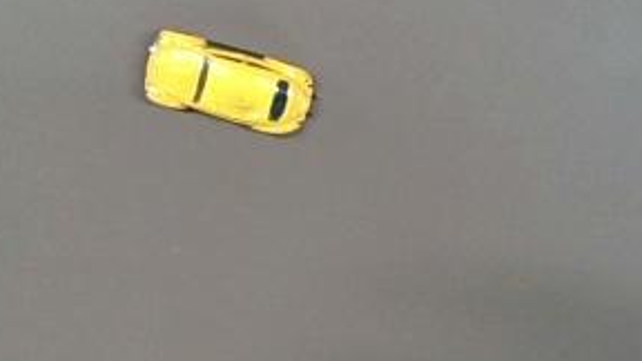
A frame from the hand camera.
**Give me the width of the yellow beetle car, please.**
1.7 inches

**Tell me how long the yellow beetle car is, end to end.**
4.1 inches

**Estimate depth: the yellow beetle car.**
20.9 inches

